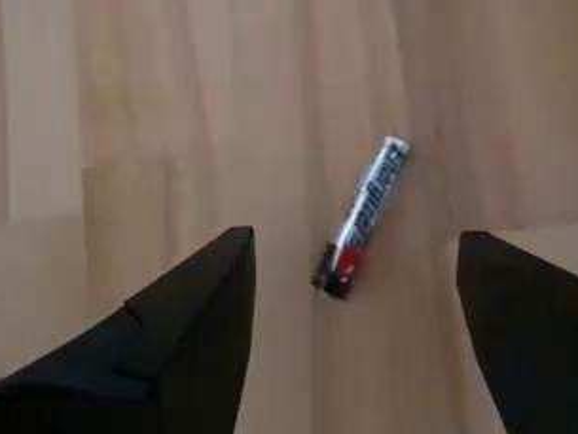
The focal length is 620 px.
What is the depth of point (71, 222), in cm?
16.7
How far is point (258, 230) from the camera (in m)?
0.161
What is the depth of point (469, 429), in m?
0.148
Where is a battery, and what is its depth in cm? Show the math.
Location: (345, 247)
Endpoints: (327, 292), (395, 138)
Span in pixels = √((395 - 327)² + (292 - 138)²) = 168 px
Physical span ≈ 4.2 cm
Distance = focal length × physical span / span in pixels = 620 × 4.2 / 168 = 15.5 cm
